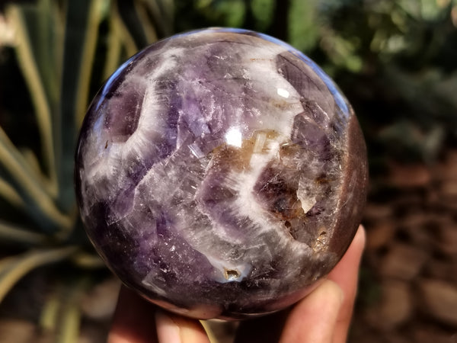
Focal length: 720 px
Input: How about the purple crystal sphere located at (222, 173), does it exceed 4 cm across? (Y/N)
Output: Y.
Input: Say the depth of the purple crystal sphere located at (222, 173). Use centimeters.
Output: The camera is 18.1 cm from the purple crystal sphere located at (222, 173).
